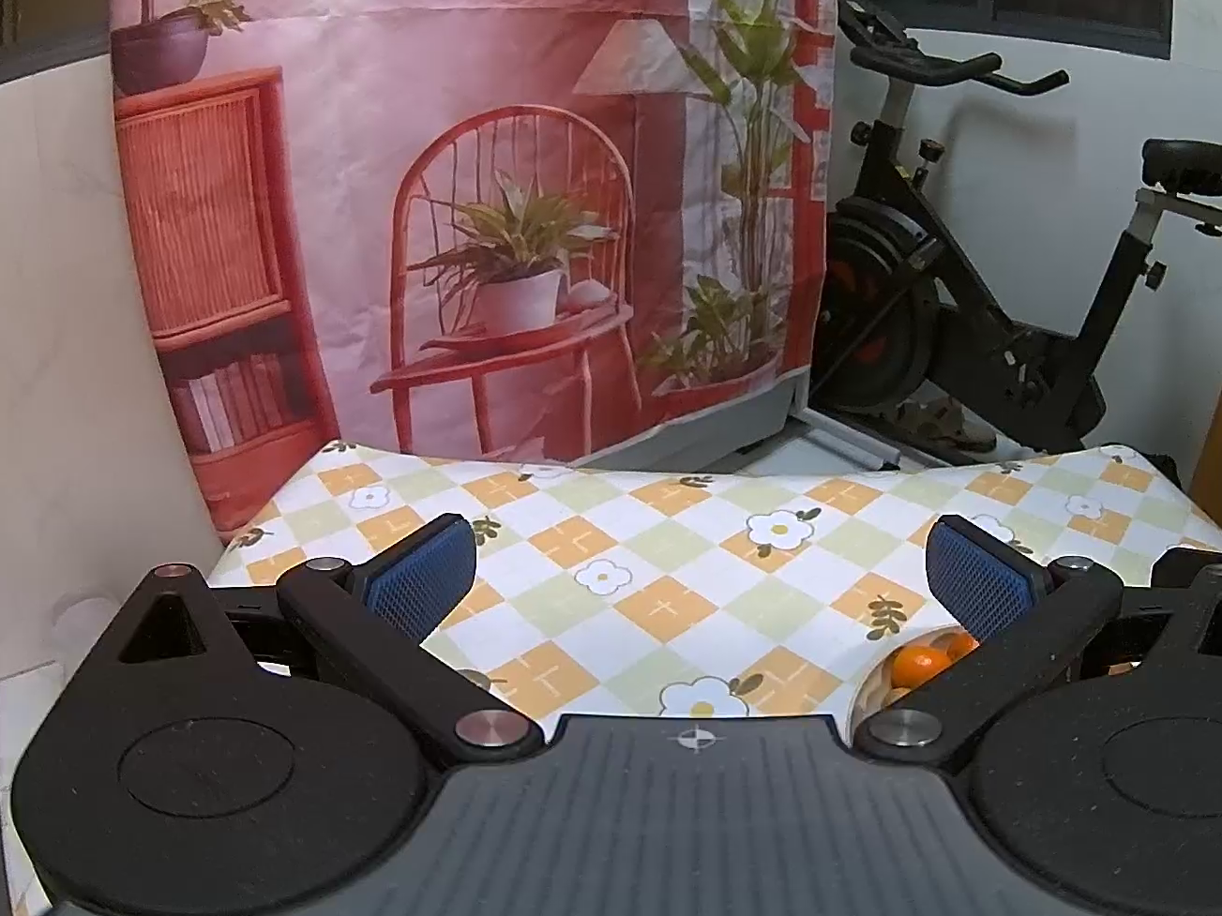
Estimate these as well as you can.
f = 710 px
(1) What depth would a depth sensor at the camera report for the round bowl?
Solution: 39.1 cm
